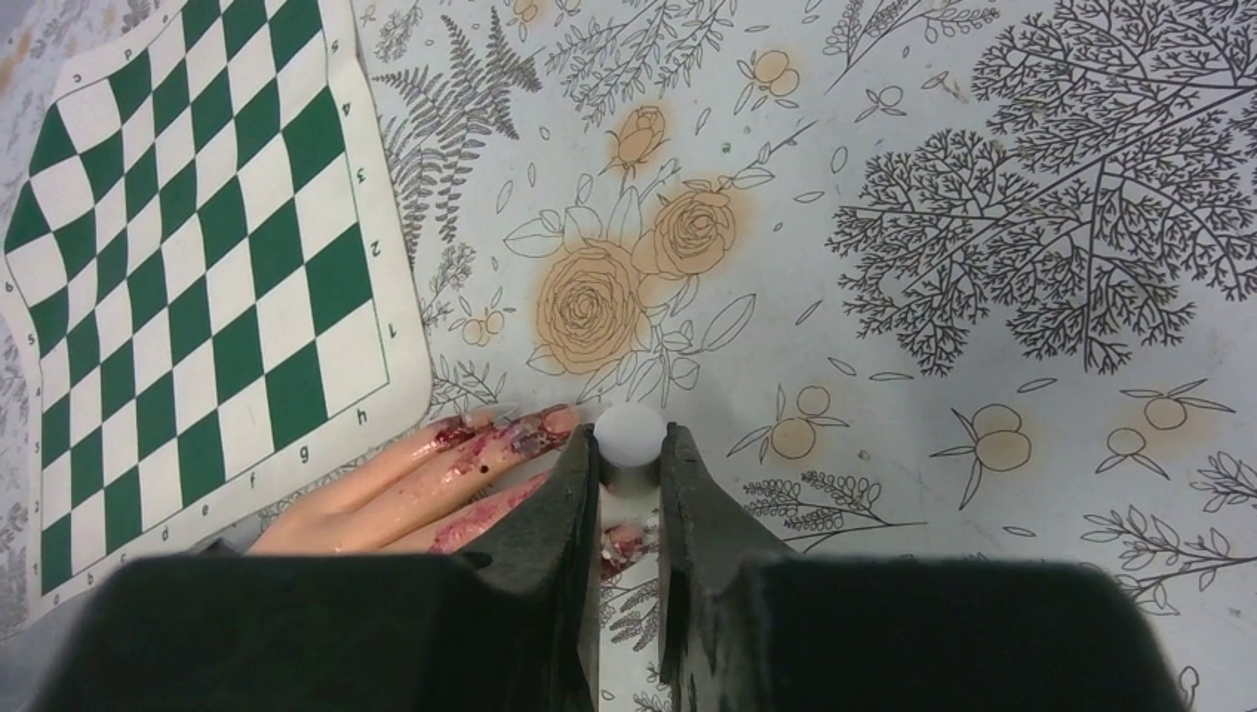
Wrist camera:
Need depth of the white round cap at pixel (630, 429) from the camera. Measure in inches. roughly 5.3 inches
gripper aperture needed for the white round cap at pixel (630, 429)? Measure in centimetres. roughly 1.4 centimetres
